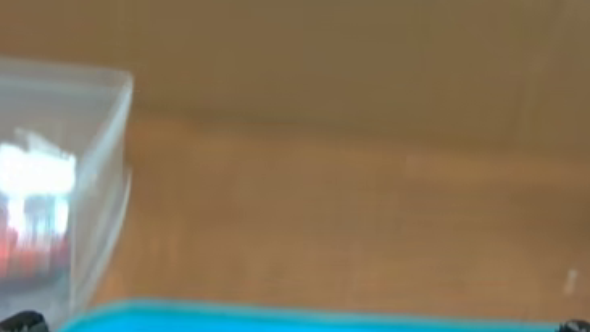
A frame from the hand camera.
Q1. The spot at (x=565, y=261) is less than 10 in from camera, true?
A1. No

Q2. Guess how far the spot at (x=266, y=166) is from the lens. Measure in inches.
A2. Approximately 21.1 in

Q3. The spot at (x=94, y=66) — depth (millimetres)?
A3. Approximately 586 mm

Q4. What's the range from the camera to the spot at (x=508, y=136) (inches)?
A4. Approximately 25.9 in

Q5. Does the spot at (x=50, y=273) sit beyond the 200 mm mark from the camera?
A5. Yes

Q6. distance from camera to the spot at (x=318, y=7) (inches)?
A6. Approximately 22.4 in

